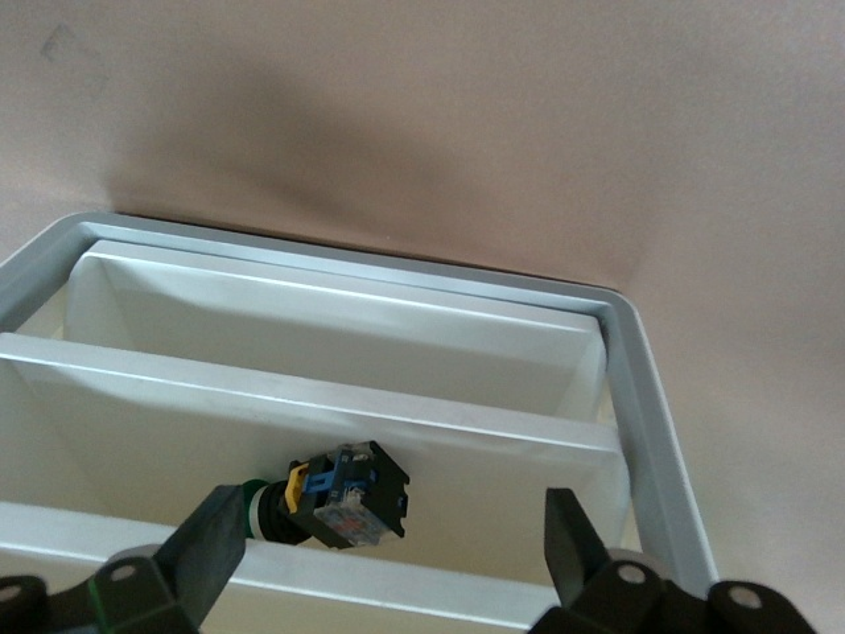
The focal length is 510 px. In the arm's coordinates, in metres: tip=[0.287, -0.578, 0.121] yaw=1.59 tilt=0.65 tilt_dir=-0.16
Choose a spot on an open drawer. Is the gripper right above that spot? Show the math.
Open drawer: pixel (343, 395)
Where the gripper would land: (413, 410)
Offset right in the picture ~ -0.028 m
Offset up in the picture ~ 0.004 m
Picture right, in the arm's axes = (cos(yaw), sin(yaw)) = (cos(1.59), sin(1.59)) = (-0.019, 1.000)
Picture up, in the arm's axes = (-sin(yaw), cos(yaw)) = (-1.000, -0.019)
Move = offset right * picture right + offset up * picture up = -0.028 * (-0.019, 1.000) + 0.004 * (-1.000, -0.019) = (-0.003, -0.028) m
Target = tip + move = (0.287, -0.578) + (-0.003, -0.028) = (0.284, -0.606) m
Length of the move = sqrt((-0.003)**2 + (-0.028)**2) = 0.028 m
Lined up (within 0.02 m)? 0.028 >= 0.02, so no
